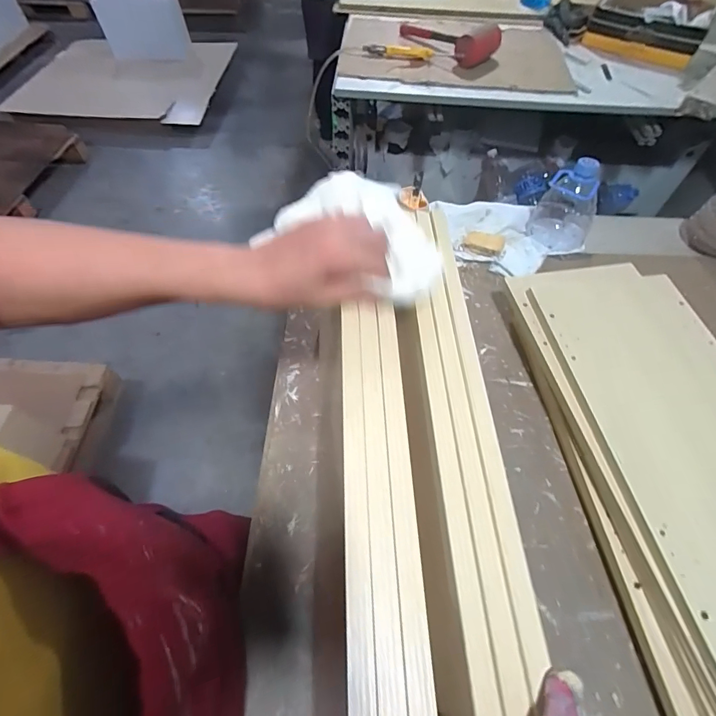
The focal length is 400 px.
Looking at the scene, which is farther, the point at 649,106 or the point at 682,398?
the point at 649,106

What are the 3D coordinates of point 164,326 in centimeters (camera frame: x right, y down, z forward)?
(-79.1, -12.7, 161.4)

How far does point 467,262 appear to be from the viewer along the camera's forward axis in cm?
66.3

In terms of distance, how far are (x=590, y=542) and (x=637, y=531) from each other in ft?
0.189

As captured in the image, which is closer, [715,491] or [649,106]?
[715,491]

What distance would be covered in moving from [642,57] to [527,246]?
1033mm

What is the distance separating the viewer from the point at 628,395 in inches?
18.99

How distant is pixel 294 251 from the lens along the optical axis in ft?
0.978

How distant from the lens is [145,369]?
5.209 ft

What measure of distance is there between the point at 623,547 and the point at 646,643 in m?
0.082

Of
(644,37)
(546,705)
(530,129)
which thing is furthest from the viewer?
(530,129)

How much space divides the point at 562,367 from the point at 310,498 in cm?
33.8

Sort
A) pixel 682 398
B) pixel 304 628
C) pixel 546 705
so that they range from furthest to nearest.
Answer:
pixel 682 398 > pixel 304 628 > pixel 546 705

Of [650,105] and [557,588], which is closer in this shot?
[557,588]

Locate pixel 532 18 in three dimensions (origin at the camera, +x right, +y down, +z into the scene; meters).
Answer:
(0.589, -1.148, 1.334)

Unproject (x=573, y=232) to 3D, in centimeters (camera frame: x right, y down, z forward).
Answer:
(37.6, -21.9, 69.0)

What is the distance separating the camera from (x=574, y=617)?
39.5cm

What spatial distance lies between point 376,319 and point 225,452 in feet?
4.282

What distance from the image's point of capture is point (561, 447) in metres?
0.484

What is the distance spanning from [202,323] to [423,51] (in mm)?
1216

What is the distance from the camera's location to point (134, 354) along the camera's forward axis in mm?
1594

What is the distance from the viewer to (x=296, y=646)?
37.2 cm

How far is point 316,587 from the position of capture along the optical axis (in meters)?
0.398
